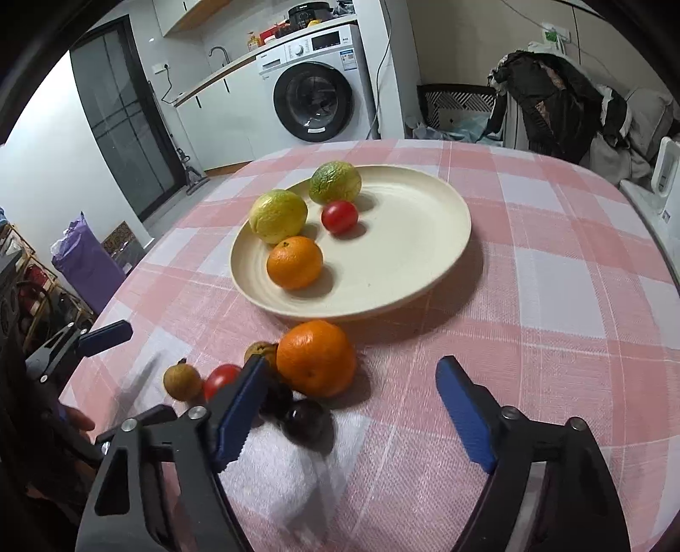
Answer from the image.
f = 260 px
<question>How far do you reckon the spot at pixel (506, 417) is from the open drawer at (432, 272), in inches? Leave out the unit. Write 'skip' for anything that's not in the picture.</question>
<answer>skip</answer>
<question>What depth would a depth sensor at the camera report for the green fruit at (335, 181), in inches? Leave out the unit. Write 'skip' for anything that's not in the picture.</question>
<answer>9.2</answer>
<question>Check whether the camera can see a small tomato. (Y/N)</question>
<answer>Y</answer>
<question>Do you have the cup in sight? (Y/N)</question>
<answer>N</answer>
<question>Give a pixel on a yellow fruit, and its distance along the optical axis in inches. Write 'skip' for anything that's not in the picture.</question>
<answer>(279, 215), 8.5 in</answer>
